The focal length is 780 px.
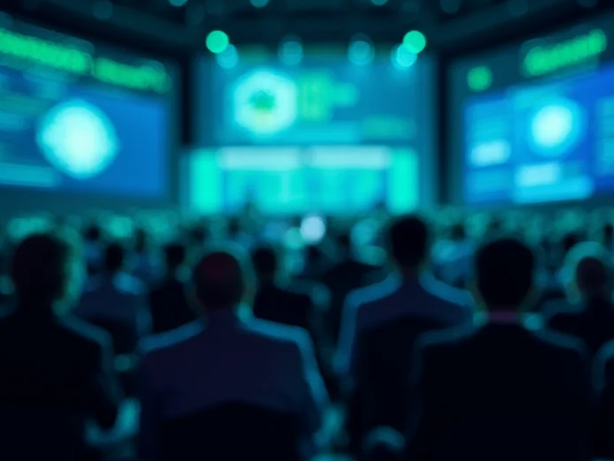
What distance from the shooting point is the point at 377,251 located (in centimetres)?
856

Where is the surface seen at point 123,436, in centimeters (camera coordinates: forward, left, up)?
(282, 66, -74)

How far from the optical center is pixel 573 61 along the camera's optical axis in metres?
13.1

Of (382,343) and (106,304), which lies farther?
(106,304)

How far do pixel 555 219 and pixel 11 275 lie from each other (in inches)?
465

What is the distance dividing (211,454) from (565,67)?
1278 centimetres

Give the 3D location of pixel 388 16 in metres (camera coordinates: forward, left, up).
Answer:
(16.76, -1.75, 4.59)

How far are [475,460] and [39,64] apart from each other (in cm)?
1264

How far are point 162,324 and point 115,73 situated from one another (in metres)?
11.6

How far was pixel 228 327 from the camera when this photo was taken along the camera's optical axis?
6.92ft

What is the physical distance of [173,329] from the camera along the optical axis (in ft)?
13.3

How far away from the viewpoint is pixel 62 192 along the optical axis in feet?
44.5

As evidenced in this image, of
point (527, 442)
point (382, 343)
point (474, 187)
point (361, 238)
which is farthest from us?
point (474, 187)

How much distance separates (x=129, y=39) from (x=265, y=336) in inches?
561

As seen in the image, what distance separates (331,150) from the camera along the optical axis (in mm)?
16253

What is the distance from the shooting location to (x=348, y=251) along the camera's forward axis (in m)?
5.46

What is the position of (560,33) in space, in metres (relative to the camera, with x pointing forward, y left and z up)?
(13.63, -4.43, 3.44)

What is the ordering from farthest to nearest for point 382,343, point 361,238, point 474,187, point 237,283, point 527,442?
point 474,187, point 361,238, point 382,343, point 237,283, point 527,442

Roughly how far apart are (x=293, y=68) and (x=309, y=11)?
1.36 m

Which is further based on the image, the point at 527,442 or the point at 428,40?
the point at 428,40

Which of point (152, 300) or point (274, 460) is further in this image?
point (152, 300)

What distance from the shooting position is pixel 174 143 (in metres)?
16.4

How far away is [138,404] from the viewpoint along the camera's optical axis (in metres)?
2.20
